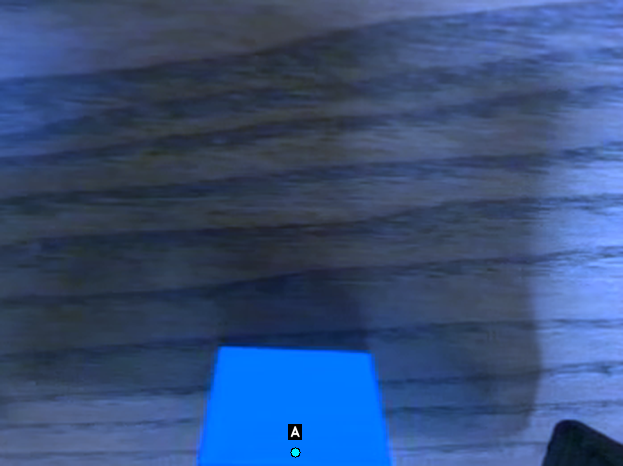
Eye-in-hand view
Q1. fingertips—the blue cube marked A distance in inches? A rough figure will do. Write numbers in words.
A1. One inch.

